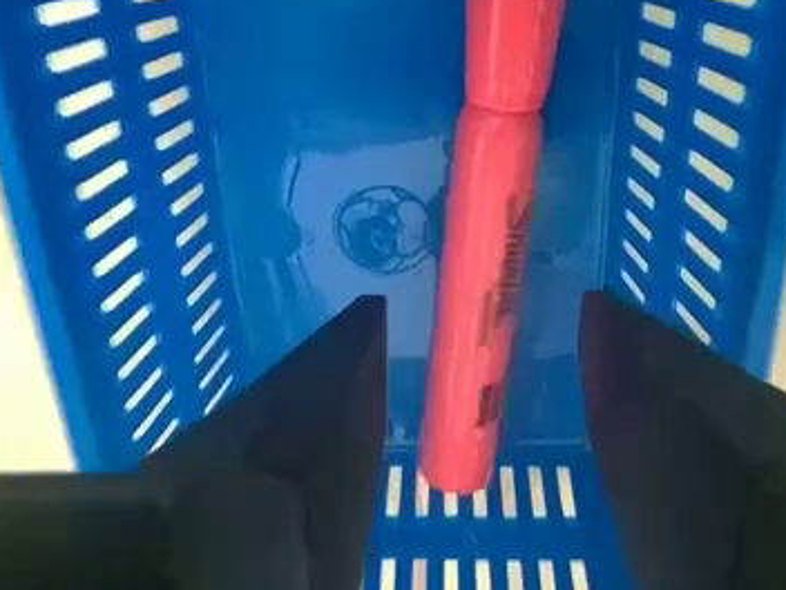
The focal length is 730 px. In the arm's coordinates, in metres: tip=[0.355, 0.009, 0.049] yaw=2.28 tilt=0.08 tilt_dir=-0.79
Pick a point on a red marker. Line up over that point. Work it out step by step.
Red marker: at (487, 240)
Spot straight below the gripper: (484, 230)
Gap right in the picture ≈ 0.001 m
Gap up in the picture ≈ -0.002 m
Picture right, in the arm's axes = (cos(yaw), sin(yaw)) = (cos(2.28), sin(2.28)) = (-0.651, 0.759)
Picture up, in the arm's axes = (-sin(yaw), cos(yaw)) = (-0.759, -0.651)
Move = gap right * picture right + gap up * picture up = 0.001 * (-0.651, 0.759) + (-0.002) * (-0.759, -0.651) = (0.001, 0.002) m
New position = tip + move = (0.355, 0.009) + (0.001, 0.002) = (0.356, 0.011) m
Length of the move = sqrt(0.001^2 + 0.002^2) = 0.002 m
Lined up before moving (within 0.02 m)? 0.002 < 0.02, so yes
